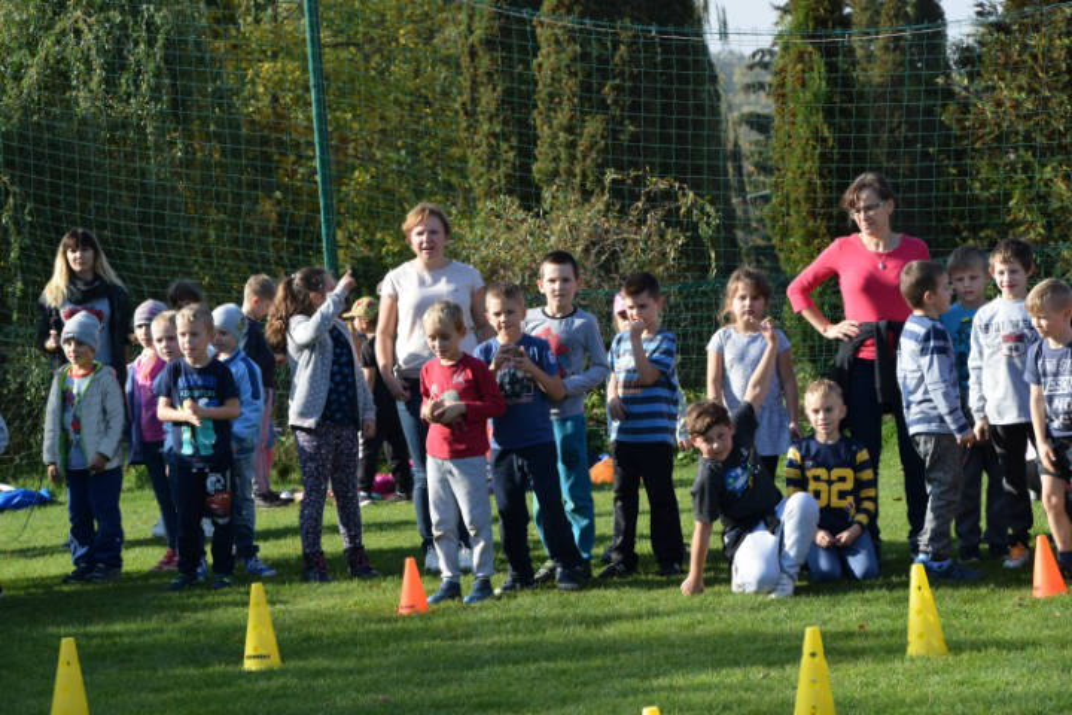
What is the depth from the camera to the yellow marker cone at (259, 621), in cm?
989.1
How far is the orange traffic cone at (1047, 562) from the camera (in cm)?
1107.0
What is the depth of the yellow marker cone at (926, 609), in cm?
930.5
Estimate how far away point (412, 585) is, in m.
11.680
